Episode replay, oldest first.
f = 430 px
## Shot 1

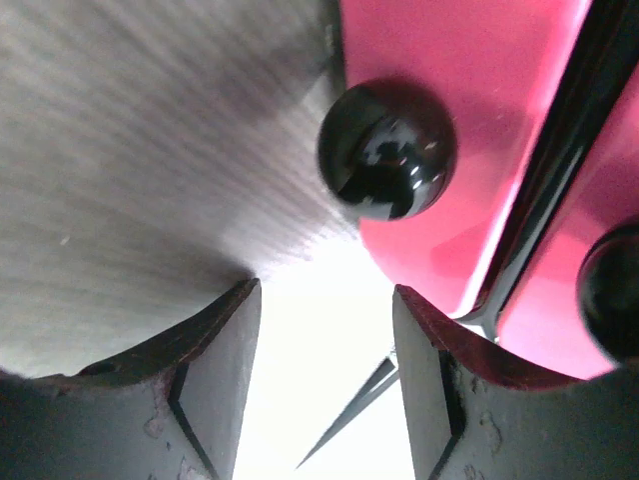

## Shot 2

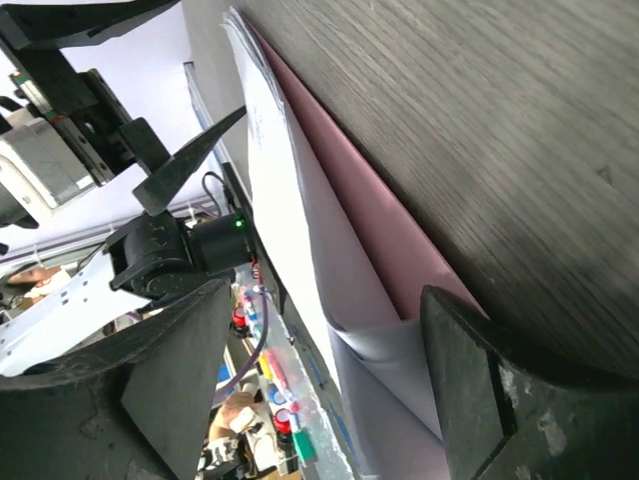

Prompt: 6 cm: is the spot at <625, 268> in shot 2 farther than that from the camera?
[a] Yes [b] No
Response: a

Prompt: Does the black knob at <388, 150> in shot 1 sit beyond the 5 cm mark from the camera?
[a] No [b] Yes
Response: b

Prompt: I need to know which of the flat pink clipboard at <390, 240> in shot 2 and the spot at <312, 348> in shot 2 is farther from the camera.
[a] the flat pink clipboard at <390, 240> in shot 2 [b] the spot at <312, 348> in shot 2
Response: b

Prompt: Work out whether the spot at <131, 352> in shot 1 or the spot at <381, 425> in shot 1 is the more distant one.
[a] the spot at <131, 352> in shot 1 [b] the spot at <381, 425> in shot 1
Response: b

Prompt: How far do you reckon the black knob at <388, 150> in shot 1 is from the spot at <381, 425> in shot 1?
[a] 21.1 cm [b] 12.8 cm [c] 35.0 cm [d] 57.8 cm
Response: c

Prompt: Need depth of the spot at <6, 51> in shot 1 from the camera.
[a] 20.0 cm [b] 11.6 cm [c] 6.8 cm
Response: c

